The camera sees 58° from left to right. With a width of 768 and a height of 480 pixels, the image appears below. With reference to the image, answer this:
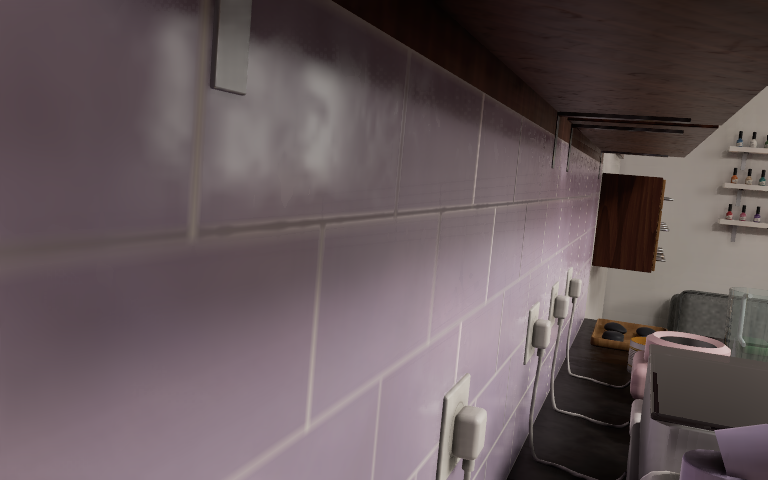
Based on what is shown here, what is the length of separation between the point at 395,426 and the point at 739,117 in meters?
3.553

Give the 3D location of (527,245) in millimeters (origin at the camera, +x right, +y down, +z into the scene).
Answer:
(191, 7, 928)

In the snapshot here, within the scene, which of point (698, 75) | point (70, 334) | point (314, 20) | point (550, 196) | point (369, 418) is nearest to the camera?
point (70, 334)

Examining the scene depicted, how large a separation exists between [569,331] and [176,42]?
57.25 inches

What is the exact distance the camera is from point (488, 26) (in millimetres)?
501

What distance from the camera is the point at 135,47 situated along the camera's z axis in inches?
7.74

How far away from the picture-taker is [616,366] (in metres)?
1.686

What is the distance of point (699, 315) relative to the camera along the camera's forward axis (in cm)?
333.0

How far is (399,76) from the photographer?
398 mm

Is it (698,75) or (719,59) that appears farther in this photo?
(698,75)

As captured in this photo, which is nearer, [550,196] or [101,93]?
[101,93]

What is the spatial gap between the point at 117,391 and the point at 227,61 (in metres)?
0.112

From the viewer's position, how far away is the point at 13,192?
0.164m

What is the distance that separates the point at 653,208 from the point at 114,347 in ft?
7.354

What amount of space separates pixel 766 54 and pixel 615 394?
1068mm

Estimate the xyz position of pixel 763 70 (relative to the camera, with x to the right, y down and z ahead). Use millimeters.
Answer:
(316, -141, 579)

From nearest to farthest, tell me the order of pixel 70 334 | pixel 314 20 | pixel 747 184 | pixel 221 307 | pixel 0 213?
pixel 0 213, pixel 70 334, pixel 221 307, pixel 314 20, pixel 747 184

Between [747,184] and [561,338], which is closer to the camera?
[561,338]

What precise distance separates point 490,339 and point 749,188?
3141 millimetres

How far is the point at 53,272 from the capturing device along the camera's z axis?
0.178 m

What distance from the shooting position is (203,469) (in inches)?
10.03

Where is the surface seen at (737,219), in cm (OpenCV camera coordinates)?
(177.7, -10.3, 349.9)

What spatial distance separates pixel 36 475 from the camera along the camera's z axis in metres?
0.181
